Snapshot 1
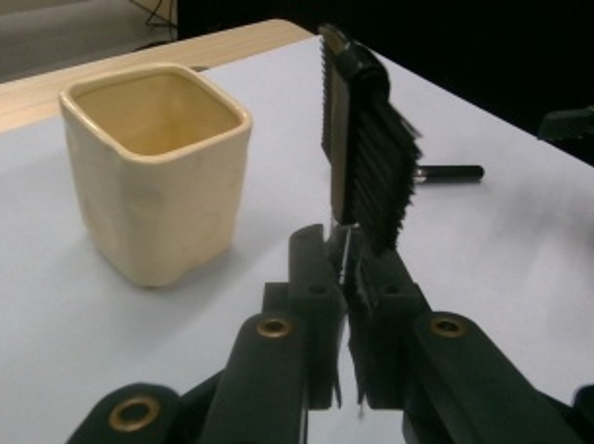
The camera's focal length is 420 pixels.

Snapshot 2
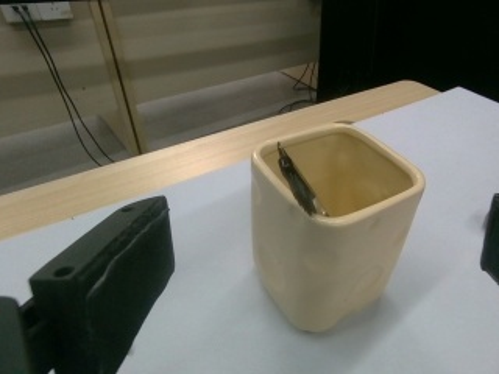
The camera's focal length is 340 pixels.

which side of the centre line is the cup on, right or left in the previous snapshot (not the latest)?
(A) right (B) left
B
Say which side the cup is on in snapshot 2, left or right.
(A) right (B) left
A
